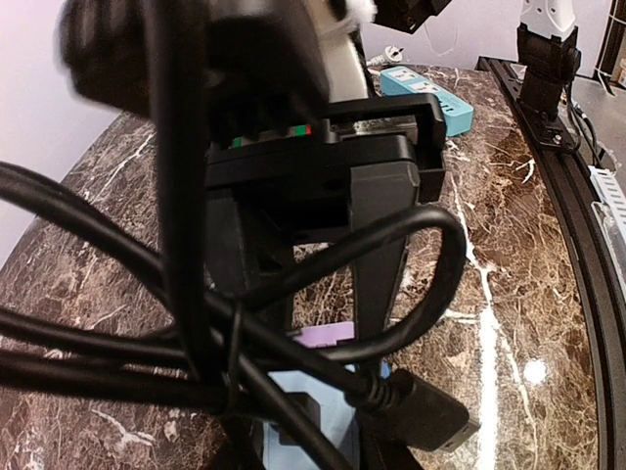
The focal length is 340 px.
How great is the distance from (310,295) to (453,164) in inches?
8.89

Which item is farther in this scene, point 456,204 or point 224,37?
point 456,204

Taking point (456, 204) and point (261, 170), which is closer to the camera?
point (261, 170)

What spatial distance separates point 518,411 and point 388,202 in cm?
21.1

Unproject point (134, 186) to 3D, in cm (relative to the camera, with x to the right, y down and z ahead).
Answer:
(-22.8, -6.7, 40.7)

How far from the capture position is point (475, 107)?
1.397 feet

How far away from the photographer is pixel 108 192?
411 mm

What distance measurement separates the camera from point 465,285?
0.850ft

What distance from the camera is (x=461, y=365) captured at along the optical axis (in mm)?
218

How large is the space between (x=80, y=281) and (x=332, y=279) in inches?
10.86

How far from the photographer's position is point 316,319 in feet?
0.854

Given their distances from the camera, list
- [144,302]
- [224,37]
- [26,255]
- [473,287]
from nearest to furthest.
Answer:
1. [224,37]
2. [473,287]
3. [144,302]
4. [26,255]

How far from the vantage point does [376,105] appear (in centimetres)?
10.4

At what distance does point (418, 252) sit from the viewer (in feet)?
0.941

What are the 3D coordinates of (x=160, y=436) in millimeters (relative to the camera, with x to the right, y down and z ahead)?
(-110, 153, 210)

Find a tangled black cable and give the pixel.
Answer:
(115,342)

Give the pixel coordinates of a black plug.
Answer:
(423, 416)

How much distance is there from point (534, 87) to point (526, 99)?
0.088ft

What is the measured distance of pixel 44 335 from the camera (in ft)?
0.122
